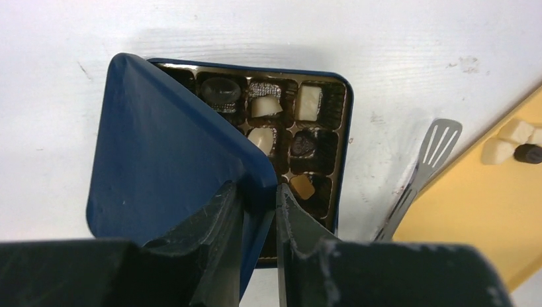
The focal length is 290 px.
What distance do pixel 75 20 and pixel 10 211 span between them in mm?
196

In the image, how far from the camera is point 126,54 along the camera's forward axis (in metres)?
0.220

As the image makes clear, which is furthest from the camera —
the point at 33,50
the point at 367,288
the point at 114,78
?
the point at 33,50

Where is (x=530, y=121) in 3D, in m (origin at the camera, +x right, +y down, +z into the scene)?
(0.313, -0.039, 0.345)

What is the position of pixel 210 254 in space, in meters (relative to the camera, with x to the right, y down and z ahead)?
(-0.012, 0.021, 0.059)

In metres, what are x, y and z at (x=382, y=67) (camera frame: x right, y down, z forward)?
(0.118, -0.090, 0.303)

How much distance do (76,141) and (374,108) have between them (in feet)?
1.000

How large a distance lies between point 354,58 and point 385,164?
125 millimetres

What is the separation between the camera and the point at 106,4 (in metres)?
0.248

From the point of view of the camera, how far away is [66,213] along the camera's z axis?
286 millimetres

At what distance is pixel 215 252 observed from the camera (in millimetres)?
63

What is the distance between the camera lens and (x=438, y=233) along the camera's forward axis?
0.366 meters

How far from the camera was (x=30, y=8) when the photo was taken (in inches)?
9.43

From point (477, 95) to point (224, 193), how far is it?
34.3 cm

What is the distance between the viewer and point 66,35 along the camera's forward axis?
248 millimetres

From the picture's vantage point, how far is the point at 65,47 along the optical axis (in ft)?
0.822

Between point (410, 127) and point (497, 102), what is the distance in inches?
4.43

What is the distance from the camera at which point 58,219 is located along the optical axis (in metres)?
0.287

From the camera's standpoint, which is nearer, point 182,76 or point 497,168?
point 182,76

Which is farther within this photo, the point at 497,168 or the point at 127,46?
the point at 497,168

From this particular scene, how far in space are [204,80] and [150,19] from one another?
0.078 meters

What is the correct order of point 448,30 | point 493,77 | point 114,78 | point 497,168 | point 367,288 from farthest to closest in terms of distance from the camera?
point 497,168
point 493,77
point 448,30
point 114,78
point 367,288

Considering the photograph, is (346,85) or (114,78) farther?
(346,85)
